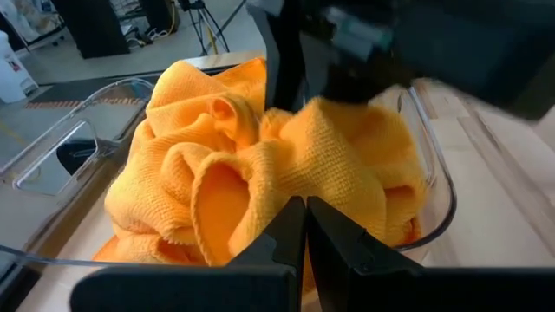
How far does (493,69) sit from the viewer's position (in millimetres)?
65

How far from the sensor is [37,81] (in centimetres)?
317.4

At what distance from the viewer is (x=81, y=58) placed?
11.629 feet

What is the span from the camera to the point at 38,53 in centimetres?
404.1

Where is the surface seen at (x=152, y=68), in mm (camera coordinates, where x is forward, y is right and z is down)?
(2915, -1334, -946)

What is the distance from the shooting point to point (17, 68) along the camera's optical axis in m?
2.829

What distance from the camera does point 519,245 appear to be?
192 millimetres

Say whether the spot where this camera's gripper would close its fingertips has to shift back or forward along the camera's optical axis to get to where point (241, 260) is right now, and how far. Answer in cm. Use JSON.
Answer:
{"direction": "back", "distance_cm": 4.9}

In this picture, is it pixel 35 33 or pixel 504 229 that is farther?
pixel 35 33

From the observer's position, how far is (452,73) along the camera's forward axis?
7.2 centimetres

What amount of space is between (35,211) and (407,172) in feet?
1.080

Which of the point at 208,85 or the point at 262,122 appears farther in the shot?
the point at 208,85

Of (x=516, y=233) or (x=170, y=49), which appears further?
(x=170, y=49)

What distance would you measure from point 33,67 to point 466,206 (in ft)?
16.065

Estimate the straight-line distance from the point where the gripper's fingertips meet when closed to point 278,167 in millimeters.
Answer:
19

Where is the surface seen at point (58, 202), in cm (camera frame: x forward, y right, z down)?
(27.9, -22.2, 4.4)

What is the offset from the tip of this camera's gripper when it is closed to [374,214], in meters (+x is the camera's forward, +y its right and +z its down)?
(0.003, 0.028, 0.003)

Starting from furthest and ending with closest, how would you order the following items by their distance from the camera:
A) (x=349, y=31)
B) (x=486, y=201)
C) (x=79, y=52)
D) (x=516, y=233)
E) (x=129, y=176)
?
(x=79, y=52) > (x=486, y=201) > (x=516, y=233) > (x=129, y=176) > (x=349, y=31)

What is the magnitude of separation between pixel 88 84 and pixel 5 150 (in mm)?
1028

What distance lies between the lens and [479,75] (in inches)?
2.67

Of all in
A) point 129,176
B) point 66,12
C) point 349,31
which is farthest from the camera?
point 66,12

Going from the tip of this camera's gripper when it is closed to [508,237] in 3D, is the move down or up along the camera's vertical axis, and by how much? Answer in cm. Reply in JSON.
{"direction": "down", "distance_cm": 3.7}

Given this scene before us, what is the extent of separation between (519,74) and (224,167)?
0.327ft

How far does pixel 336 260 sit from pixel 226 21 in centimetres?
385.2

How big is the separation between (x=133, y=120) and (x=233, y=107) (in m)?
0.260

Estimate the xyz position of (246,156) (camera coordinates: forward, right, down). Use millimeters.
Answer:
(119, -14, -1)

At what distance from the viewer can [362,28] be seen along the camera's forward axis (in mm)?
101
